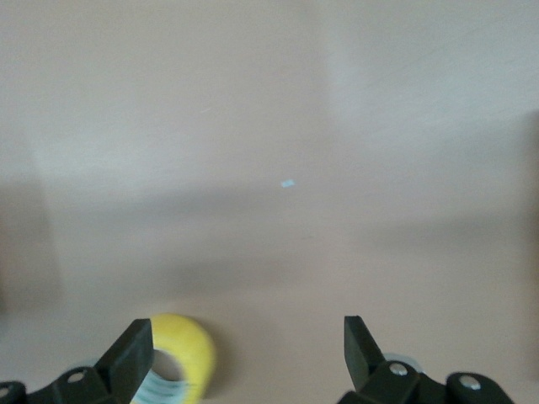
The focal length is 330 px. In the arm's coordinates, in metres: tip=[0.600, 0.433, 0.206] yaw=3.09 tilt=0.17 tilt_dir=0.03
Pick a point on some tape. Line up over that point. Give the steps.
Tape: pixel (187, 358)
Where the gripper would land: (291, 233)
Error right in the picture ≈ -0.109 m
Error up in the picture ≈ -0.133 m
Picture right, in the arm's axes = (cos(yaw), sin(yaw)) = (cos(3.09), sin(3.09)) = (-0.999, 0.052)
Picture up, in the arm's axes = (-sin(yaw), cos(yaw)) = (-0.052, -0.999)
Move = error right × picture right + error up × picture up = -0.109 × (-0.999, 0.052) + (-0.133) × (-0.052, -0.999) = (0.116, 0.127) m
Target = tip + move = (0.600, 0.433) + (0.116, 0.127) = (0.716, 0.560) m
Length of the move = √(0.116² + 0.127²) = 0.172 m
Lined up to begin with (within 0.02 m)? 0.172 ≥ 0.02, so no
